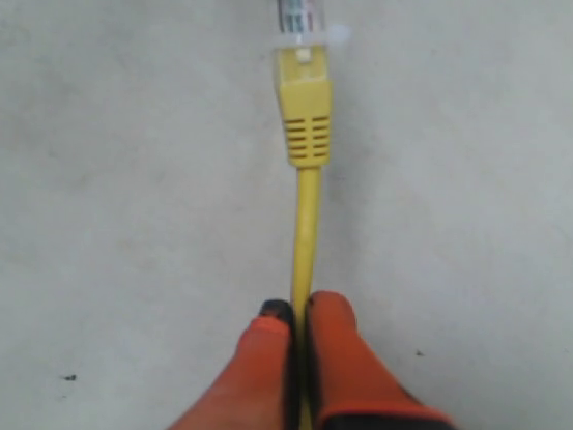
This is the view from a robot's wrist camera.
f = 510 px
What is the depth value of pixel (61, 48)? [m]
0.130 m.
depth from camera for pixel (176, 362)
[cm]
15.6 cm.
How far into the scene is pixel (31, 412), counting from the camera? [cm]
15.2 cm.
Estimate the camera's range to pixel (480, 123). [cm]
15.3 cm.
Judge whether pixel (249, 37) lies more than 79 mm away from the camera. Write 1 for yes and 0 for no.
1
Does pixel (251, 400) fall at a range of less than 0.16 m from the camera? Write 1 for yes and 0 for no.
1
